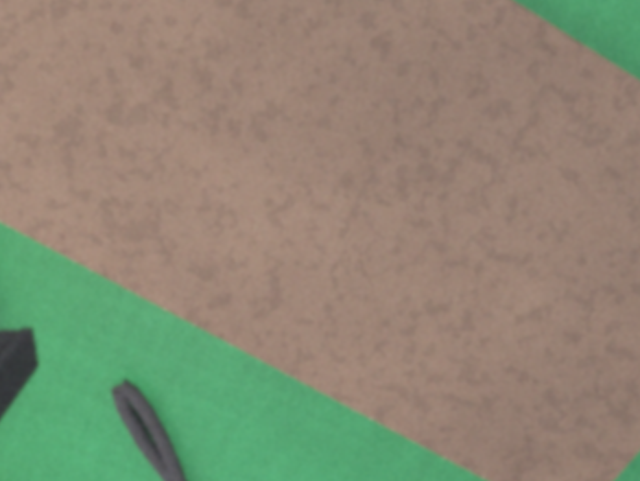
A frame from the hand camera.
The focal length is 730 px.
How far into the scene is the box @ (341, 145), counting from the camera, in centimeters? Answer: Looks like 19.4 cm.
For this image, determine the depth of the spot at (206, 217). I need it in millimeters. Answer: The camera is 202 mm from the spot at (206, 217).
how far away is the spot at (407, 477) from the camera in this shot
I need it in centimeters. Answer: 26.9 cm from the camera.
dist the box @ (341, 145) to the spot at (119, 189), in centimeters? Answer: That's roughly 6.3 cm.
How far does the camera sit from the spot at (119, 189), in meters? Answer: The spot at (119, 189) sits about 0.200 m away.
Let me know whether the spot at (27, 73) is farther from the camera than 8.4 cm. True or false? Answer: True.
